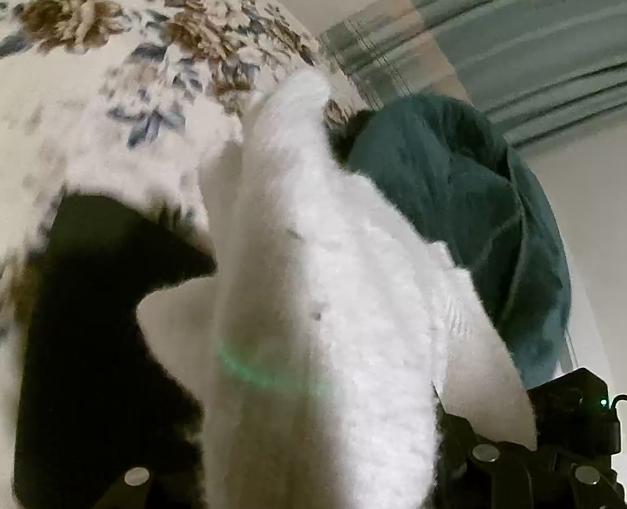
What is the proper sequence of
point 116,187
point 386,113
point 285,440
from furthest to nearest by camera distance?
point 386,113 > point 116,187 > point 285,440

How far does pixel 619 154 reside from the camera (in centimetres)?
96.0

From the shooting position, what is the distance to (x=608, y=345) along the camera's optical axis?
74.3cm

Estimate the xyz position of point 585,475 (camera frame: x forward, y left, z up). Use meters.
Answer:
(0.051, -0.064, -0.051)

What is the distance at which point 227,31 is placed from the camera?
0.538 m

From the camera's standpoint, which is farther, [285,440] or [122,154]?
[122,154]

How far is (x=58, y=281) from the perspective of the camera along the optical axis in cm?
22.0

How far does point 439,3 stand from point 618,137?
93.9cm

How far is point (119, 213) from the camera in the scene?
28.4 centimetres

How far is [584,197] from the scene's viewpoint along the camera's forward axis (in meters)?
1.007

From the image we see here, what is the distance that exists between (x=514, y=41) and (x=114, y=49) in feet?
3.862

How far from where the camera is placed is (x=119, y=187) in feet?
0.989

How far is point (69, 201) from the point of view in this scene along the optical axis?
0.825 feet

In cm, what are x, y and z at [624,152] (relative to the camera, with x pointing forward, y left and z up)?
(94.5, -122.3, 47.6)

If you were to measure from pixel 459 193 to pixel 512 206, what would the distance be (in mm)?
158

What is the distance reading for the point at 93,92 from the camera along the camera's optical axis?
300mm

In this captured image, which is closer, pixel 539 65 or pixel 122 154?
pixel 122 154

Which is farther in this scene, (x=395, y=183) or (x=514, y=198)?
(x=514, y=198)

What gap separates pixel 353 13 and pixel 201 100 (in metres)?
0.807

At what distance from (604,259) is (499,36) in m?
0.843

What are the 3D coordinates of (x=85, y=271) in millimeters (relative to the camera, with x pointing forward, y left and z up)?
(240, 187, -8)

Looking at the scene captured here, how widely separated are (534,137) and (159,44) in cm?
138.0

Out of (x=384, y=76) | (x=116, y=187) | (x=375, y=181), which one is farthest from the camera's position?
(x=384, y=76)
